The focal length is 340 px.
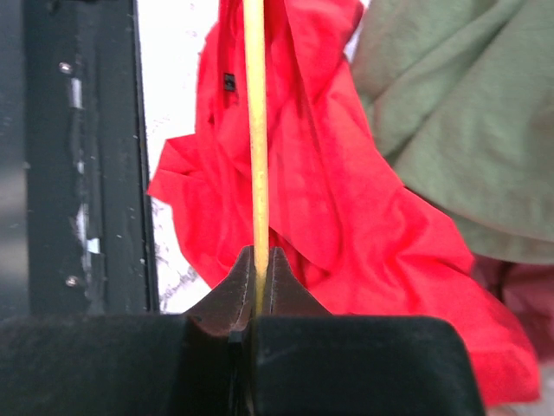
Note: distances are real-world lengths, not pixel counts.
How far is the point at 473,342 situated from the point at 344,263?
103mm

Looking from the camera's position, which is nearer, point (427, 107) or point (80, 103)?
point (427, 107)

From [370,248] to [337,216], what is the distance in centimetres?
3.3

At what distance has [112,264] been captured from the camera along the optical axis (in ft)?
1.18

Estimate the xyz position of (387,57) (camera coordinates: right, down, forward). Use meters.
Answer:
(0.080, -0.113, 0.250)

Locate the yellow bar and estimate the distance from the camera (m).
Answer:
(254,130), 0.109 m

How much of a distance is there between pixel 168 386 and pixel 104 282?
37.2cm

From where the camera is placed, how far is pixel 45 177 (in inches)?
14.51

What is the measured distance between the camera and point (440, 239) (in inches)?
9.36

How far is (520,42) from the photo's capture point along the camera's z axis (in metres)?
0.19

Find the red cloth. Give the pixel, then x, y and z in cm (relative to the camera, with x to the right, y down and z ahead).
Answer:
(347, 216), at (4.9, 0.5, 24.3)

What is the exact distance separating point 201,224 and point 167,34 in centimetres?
22.9

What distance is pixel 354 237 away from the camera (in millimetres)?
239

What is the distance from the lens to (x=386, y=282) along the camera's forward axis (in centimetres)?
24.1

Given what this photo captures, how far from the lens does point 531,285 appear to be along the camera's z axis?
250 millimetres

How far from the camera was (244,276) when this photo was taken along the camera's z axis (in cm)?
10.5

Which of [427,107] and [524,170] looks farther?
[427,107]

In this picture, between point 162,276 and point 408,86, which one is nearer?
point 408,86

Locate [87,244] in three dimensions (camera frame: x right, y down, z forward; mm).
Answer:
(-205, 37, 361)
